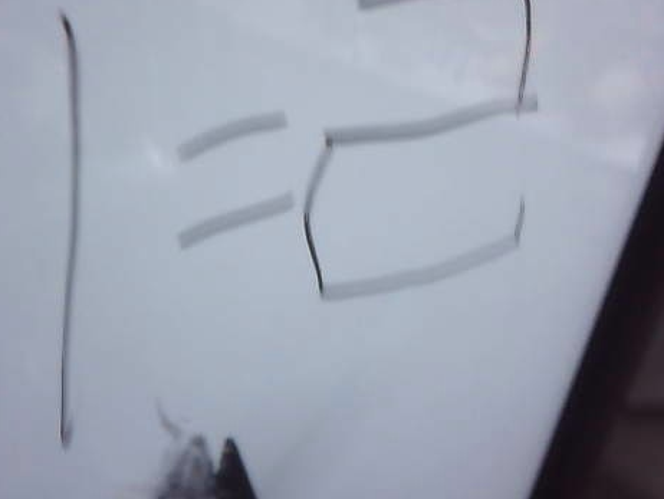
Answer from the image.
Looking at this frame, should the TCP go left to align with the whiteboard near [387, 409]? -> no
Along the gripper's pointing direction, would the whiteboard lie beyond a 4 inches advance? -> yes
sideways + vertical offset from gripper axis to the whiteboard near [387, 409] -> right: 2.2 inches, down: 5.3 inches
